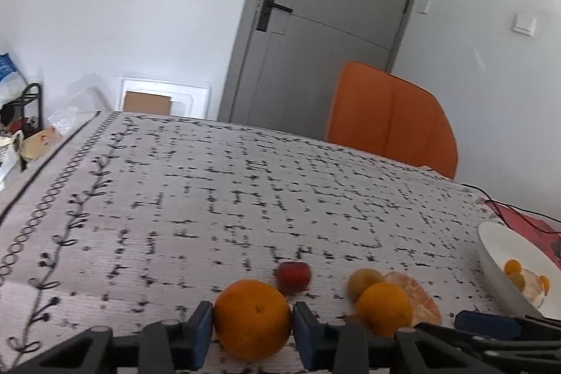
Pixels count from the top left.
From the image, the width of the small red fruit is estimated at 2.3 cm.
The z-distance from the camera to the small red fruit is 20.6 cm.
